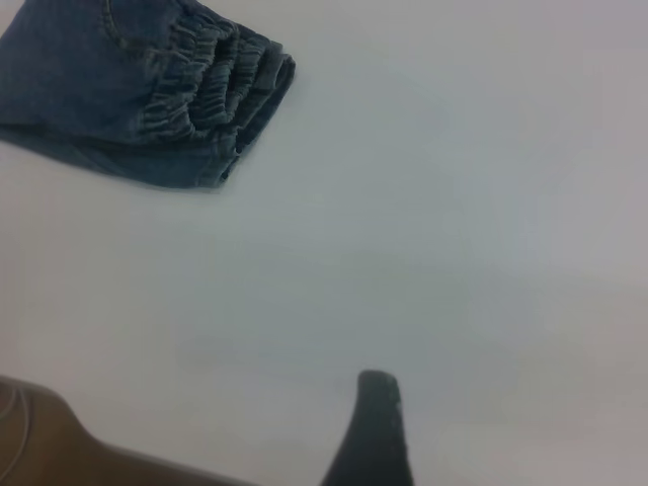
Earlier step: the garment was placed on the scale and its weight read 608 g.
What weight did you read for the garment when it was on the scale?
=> The garment's weight read 608 g.
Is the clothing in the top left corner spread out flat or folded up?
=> It is folded up.
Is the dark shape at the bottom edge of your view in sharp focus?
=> No, the dark shape at the bottom edge looks blurry.
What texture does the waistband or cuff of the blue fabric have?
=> Gathered, elastic-like ruching
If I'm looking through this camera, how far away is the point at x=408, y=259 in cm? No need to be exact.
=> 50 cm
